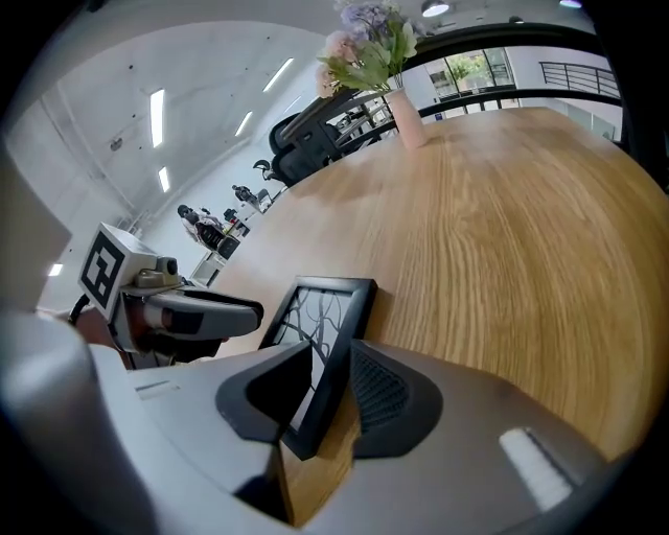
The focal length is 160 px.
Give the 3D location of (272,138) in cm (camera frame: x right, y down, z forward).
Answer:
(-35.9, -74.0, 74.6)

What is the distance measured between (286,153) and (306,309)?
3.230 ft

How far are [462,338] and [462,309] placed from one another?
0.78 inches

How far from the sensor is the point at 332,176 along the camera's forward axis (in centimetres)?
46.6

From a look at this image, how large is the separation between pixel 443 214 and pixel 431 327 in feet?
0.388

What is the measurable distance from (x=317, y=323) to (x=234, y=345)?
18.2 centimetres

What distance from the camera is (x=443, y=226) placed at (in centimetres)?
13.6

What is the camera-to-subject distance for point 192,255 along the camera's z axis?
373.5 cm

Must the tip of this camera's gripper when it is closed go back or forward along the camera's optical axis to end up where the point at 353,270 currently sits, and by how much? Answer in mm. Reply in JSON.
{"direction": "forward", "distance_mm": 68}

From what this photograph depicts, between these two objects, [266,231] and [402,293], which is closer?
[402,293]

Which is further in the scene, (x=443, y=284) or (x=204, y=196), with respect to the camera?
(x=204, y=196)

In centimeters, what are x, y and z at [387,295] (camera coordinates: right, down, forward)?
(4.7, 2.7, 13.3)

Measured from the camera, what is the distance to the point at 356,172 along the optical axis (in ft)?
1.189

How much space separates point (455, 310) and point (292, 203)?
0.575 meters

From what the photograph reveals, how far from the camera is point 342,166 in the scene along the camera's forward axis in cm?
47.7

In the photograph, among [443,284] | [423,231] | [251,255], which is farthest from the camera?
[251,255]

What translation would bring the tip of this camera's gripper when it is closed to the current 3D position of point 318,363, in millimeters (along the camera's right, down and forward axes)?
(-6, 29, 13)

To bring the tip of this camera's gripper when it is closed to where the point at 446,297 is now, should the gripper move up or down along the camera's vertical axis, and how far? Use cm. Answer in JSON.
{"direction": "up", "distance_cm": 2.9}

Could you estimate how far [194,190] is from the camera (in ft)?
11.865

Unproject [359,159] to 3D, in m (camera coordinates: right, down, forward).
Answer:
(0.078, -0.324, 0.431)

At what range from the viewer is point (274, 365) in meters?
0.065

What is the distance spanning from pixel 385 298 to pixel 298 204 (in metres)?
0.443

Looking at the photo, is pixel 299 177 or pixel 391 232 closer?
pixel 391 232

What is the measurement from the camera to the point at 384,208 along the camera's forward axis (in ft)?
0.688

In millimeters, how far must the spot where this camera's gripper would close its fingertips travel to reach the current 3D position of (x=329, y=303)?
48

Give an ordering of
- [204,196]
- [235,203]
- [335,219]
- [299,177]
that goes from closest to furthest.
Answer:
[335,219] < [299,177] < [204,196] < [235,203]

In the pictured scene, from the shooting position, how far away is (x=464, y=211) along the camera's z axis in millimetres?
130
